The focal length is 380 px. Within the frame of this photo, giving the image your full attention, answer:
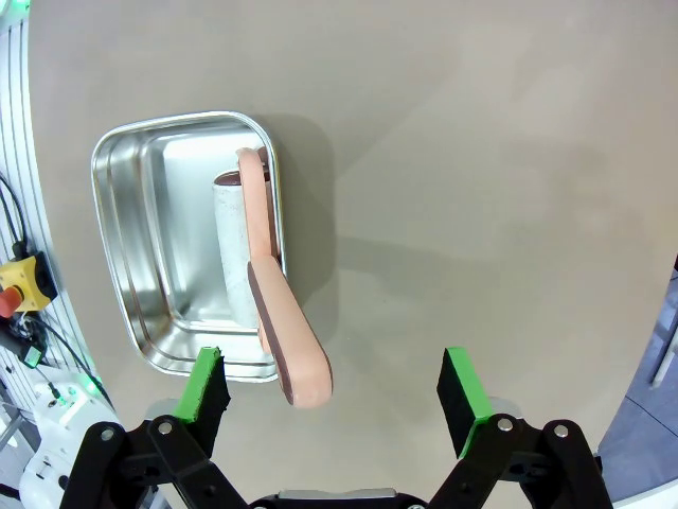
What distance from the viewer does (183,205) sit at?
27.5cm

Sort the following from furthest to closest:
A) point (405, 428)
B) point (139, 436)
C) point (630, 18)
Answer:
1. point (405, 428)
2. point (630, 18)
3. point (139, 436)

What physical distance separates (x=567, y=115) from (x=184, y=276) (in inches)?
12.80

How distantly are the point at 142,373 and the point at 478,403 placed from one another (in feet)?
1.175

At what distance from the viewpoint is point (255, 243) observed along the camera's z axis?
0.223 m

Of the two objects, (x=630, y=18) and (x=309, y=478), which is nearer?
(x=630, y=18)

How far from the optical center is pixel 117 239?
0.240 m

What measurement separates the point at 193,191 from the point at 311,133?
9.9cm

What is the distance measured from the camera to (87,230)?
290mm

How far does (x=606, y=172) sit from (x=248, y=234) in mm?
272

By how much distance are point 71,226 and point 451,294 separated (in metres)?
0.338

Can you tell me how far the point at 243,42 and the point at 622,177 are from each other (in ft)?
1.006

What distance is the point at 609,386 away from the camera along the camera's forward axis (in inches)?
13.14

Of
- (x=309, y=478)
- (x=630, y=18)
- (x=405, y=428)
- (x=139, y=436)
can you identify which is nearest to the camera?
(x=139, y=436)

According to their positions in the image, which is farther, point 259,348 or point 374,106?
point 259,348

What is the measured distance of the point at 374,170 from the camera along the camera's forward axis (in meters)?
0.261

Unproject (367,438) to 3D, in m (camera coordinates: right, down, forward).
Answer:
(0.028, 0.183, 0.368)

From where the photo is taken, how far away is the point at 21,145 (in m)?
0.404

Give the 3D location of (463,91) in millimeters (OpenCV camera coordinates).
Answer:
(84, -115, 235)

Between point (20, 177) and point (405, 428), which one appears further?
point (20, 177)

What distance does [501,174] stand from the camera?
256mm

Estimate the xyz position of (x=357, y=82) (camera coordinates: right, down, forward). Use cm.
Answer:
(1.2, -11.9, 23.7)

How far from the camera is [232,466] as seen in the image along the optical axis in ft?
1.323
